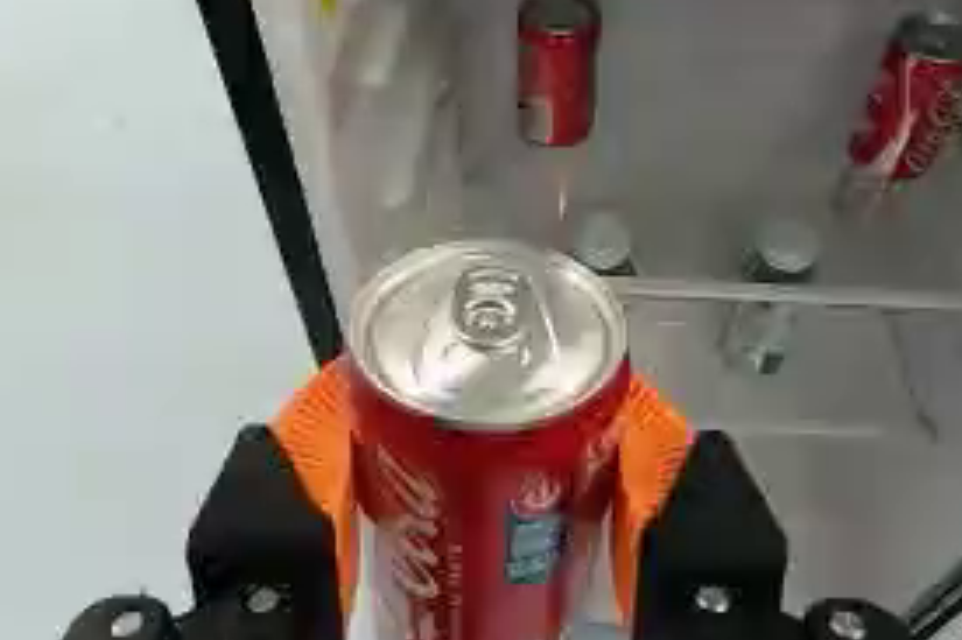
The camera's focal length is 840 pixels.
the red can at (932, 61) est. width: 2in.
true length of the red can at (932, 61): 5in.
